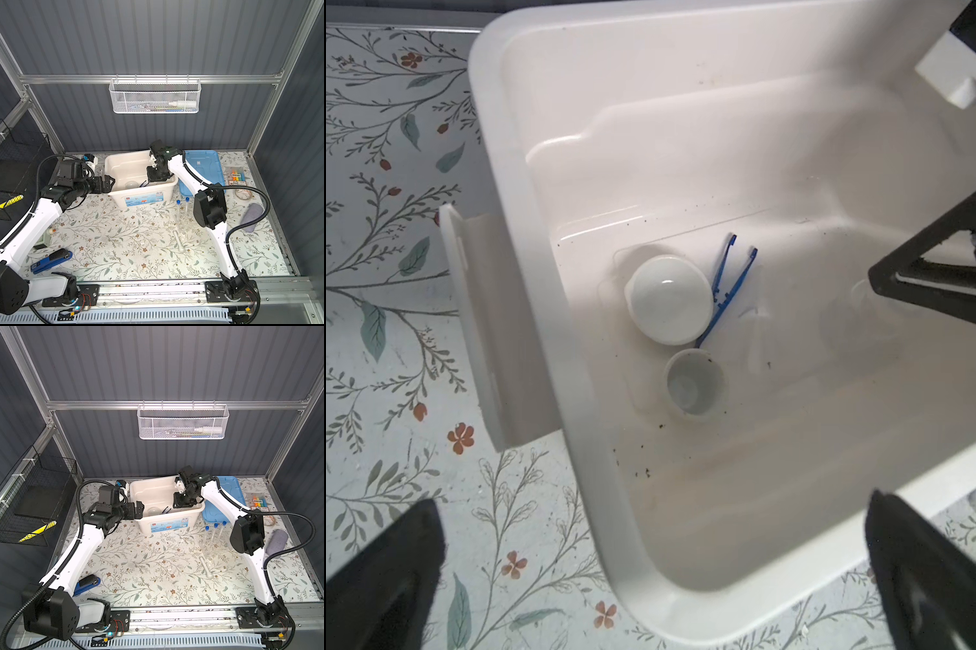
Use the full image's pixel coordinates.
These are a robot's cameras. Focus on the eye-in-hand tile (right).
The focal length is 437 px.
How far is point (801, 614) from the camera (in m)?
0.291
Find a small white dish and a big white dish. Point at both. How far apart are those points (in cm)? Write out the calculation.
Small white dish: pixel (694, 381), depth: about 29.5 cm
Big white dish: pixel (669, 300), depth: about 32.4 cm
Gap in the image plane: about 5.2 cm
Depth gap = 32.4 - 29.5 = 2.9 cm
Straight-line distance = sqrt(gap in the image plane^2 + depth gap^2) = sqrt(5.2^2 + 2.9^2) = 6.0 cm
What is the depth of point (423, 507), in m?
0.089
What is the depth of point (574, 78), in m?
0.222
